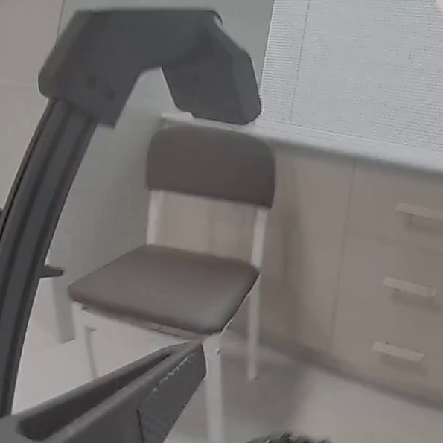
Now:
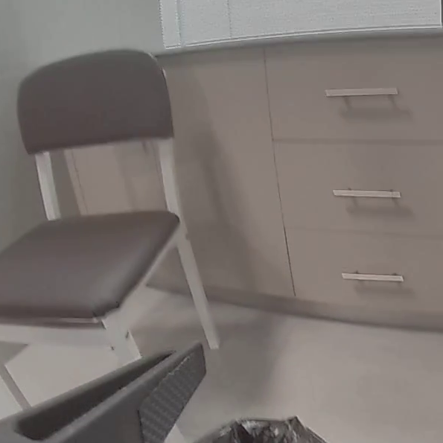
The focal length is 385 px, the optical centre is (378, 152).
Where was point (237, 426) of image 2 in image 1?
[285, 436]
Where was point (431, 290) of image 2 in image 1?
[441, 373]
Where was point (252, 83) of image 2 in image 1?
[340, 182]
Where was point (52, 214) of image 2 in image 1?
[151, 239]
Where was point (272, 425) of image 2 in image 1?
[310, 441]
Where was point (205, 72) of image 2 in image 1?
[304, 163]
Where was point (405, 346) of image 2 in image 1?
[409, 414]
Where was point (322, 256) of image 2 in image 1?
[360, 326]
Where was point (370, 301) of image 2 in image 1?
[390, 371]
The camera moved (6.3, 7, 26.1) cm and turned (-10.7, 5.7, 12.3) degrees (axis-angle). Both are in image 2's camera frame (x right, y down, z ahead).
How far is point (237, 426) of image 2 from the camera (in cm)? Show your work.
Match in image 1: (285, 436)
Lens distortion: too large to triangulate
Depth by eye ≈ 47.1 cm
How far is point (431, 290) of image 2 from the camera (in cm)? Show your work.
Match in image 1: (441, 373)
Lens distortion: too large to triangulate
Depth by eye ≈ 90.9 cm
